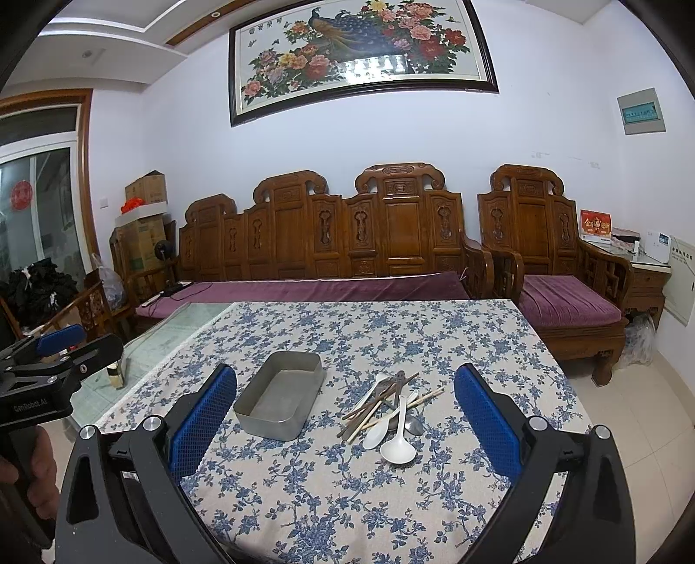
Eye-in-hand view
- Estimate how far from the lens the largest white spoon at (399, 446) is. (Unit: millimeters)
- Around 361 mm.
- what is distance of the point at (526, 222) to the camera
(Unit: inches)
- Roughly 49.9 in from the viewpoint.
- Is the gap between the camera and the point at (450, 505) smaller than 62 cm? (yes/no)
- yes
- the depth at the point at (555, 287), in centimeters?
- Around 105.2 cm.
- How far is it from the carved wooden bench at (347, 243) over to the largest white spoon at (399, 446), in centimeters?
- 131.3 cm
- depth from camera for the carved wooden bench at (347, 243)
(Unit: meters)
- Close to 1.560 m.
